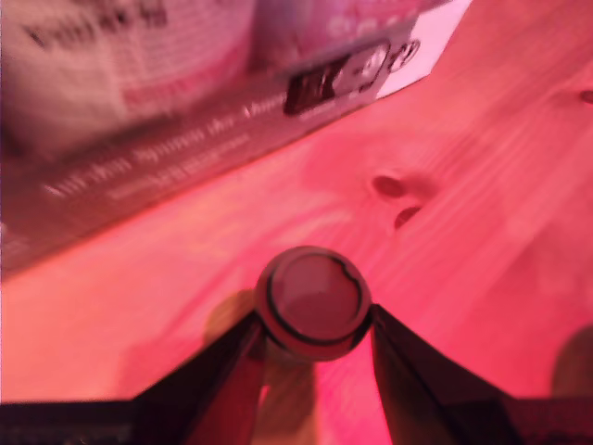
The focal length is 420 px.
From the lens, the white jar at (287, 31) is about 0.163 m away.
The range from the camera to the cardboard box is 0.123 m.
